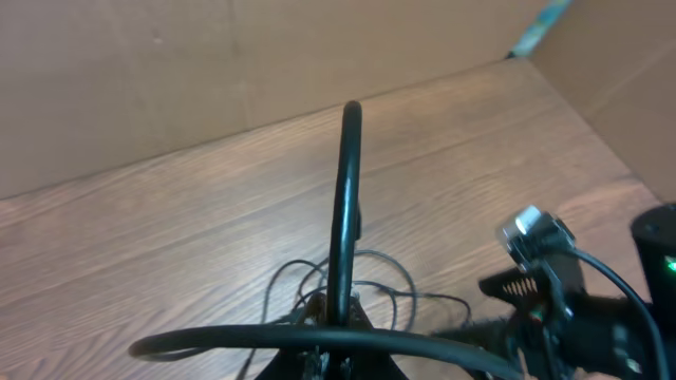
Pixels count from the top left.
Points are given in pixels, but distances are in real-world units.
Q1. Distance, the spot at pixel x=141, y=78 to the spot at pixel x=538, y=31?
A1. Straight line: 0.868 m.

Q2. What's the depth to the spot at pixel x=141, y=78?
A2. Somewhere near 0.462 m.

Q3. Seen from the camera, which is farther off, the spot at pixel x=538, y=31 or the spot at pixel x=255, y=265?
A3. The spot at pixel x=538, y=31 is the more distant one.

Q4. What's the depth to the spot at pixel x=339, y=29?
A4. Its depth is about 0.546 m.

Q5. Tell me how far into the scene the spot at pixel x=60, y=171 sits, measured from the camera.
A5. I'd say 0.531 m.

